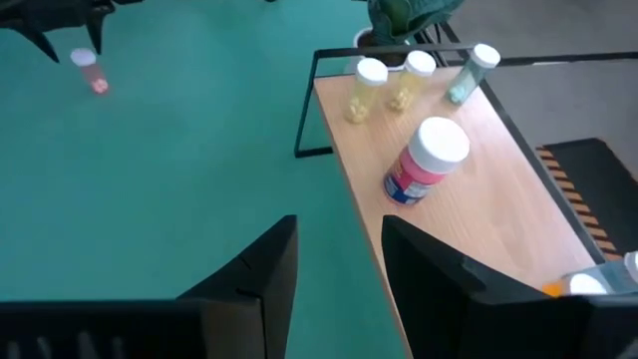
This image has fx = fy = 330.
**Question:** How far forward is the yellowish bottle at column 420, row 68, measured from the fingertips along where the gripper points?
A) 12 inches B) 5 inches C) 4 inches D) 8 inches
**Answer:** D) 8 inches

**Question:** Across and up/down, how far is the yellowish bottle at column 420, row 68 from where the TCP is pointing?
A) right: 3 inches / up: 2 inches B) left: 3 inches / down: 2 inches C) left: 3 inches / up: 2 inches D) right: 3 inches / down: 2 inches
**Answer:** A) right: 3 inches / up: 2 inches

